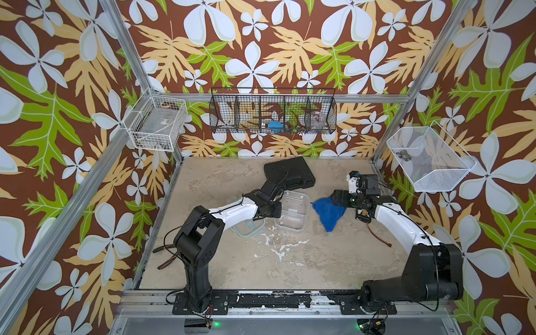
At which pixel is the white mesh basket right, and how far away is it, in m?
(432, 160), 0.829 m
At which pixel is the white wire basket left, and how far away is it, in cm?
(157, 123), 86.6 cm
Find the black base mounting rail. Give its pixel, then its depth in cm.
(215, 301), 75.6 cm
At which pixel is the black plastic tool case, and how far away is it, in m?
(295, 173), 1.090 m
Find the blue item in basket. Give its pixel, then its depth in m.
(276, 127), 0.958 m
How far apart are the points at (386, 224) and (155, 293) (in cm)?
85.4
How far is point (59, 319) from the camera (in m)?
0.53
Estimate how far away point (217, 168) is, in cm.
118.5
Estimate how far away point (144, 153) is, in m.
0.92
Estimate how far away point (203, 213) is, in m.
0.51
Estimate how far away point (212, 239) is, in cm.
48.3
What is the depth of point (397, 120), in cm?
103.3
